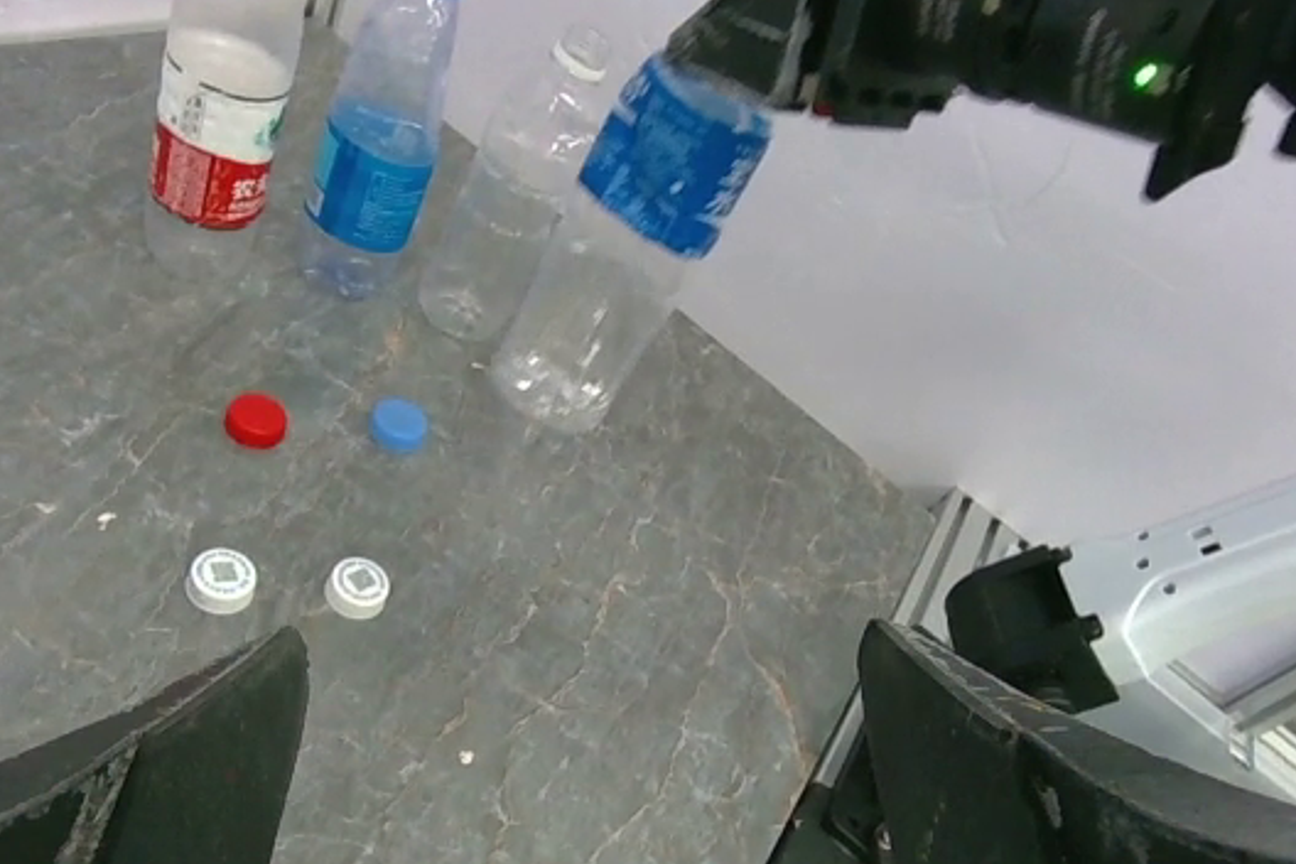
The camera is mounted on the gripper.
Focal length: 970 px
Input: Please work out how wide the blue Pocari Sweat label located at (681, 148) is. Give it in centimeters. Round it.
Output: Around 7 cm across.
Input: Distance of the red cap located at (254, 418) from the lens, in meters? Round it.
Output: About 0.51 m.
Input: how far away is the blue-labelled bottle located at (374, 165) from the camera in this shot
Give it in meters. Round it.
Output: That's 0.55 m.
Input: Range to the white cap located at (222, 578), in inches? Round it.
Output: The camera is 18 in from the white cap located at (222, 578).
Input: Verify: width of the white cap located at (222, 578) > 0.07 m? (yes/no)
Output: No
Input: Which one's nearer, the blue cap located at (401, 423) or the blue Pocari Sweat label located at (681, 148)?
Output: The blue Pocari Sweat label sits closer.
